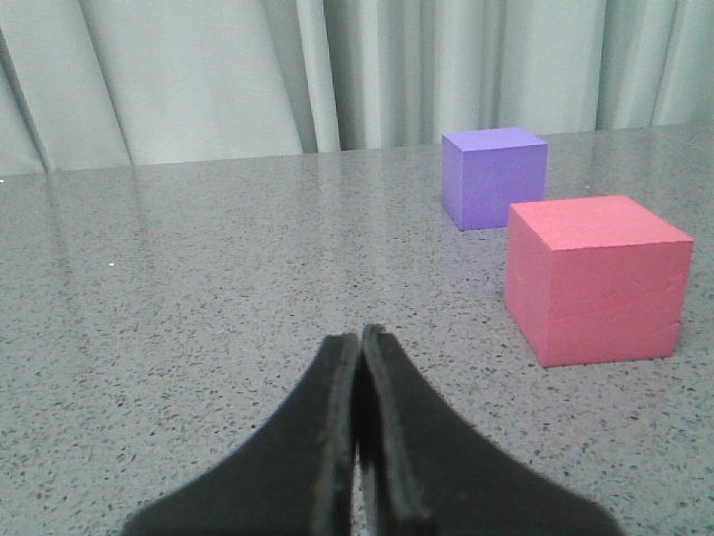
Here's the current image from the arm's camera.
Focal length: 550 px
Q1. If an ultrasonic sensor beside the lens pinged both, which echo would return last: the purple cube at (492, 168) or the pinkish-red cube at (598, 267)?
A1. the purple cube

Q2. With scissors working up from the picture's bottom, which of the pinkish-red cube at (598, 267) or the purple cube at (492, 168) do they reach first?
A2. the pinkish-red cube

Q3. In a selfie-style mirrored version of this photo, is the pinkish-red cube at (598, 267) on the left side?
A3. yes

